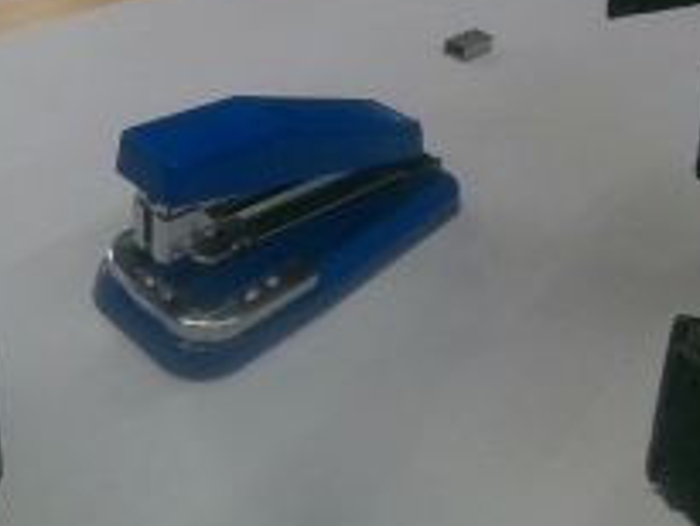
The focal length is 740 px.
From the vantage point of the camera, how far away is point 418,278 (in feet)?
0.83

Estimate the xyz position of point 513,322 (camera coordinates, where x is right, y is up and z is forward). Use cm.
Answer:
(5.1, -1.9, 24.3)

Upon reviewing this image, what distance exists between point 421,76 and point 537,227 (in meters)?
0.12

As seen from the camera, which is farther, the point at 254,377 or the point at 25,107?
the point at 25,107

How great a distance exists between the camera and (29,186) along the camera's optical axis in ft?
0.86

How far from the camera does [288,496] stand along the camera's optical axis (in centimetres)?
18.1

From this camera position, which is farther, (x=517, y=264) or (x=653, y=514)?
(x=517, y=264)

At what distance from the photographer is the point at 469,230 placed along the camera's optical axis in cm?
27.8

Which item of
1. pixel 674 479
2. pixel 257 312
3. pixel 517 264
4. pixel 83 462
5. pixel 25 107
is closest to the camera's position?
pixel 674 479

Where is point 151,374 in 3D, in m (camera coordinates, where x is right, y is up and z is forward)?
(-0.056, -0.031, 0.204)

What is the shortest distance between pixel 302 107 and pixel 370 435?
0.10 metres

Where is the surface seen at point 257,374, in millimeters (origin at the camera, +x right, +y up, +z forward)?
(-27, -32, 210)

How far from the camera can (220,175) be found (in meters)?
0.19

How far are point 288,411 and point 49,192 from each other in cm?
12.8

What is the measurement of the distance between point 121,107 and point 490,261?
0.546 feet

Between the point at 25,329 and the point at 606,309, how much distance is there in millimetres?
185

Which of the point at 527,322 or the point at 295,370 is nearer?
the point at 295,370

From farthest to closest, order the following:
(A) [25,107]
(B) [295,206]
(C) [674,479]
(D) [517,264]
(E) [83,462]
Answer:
(A) [25,107] > (D) [517,264] > (B) [295,206] > (E) [83,462] > (C) [674,479]

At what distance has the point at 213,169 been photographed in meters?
0.19

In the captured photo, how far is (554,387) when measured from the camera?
0.735 ft

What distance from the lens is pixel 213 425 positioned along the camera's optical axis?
194 millimetres

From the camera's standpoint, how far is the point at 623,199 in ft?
1.01

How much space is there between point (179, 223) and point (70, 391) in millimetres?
55
